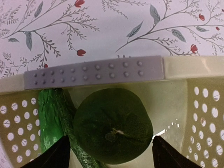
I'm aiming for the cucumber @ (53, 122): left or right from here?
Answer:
Left
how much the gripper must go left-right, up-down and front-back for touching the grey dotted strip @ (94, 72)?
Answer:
Left by 0.008 meters, then up by 0.068 meters, then back by 0.011 meters
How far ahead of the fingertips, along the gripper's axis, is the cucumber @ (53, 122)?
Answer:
0.031 meters
